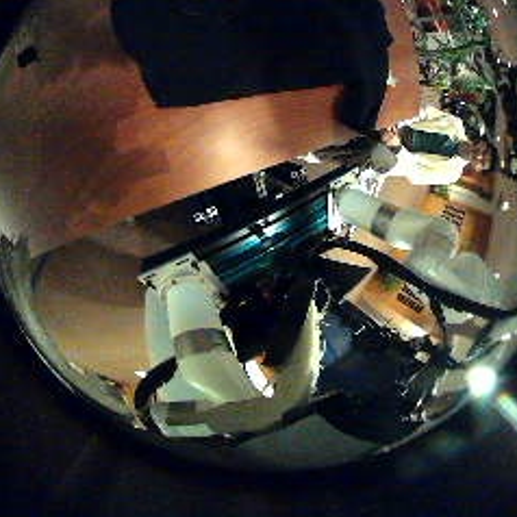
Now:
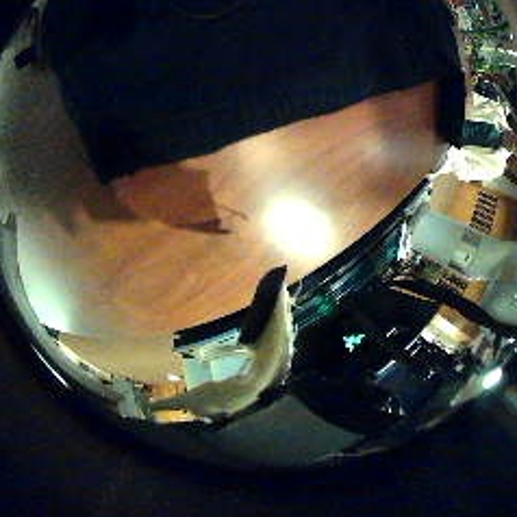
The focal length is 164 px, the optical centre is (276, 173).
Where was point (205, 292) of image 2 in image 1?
[178, 171]
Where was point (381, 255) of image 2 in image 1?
[309, 217]
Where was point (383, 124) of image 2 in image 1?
[274, 107]
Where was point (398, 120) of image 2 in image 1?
[288, 106]
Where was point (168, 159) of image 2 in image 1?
[179, 107]
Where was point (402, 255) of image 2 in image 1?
[334, 223]
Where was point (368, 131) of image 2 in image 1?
[263, 109]
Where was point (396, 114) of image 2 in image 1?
[286, 103]
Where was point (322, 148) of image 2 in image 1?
[236, 112]
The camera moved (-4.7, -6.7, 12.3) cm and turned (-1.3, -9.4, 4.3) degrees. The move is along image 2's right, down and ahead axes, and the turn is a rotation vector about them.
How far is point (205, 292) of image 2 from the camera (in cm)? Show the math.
Same point in image 1: (178, 171)
Lens distortion: too large to triangulate
Estimated depth ≈ 7.6 cm
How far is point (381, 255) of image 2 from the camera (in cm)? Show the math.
Same point in image 1: (309, 217)
Lens distortion: too large to triangulate
Estimated depth ≈ 26.5 cm
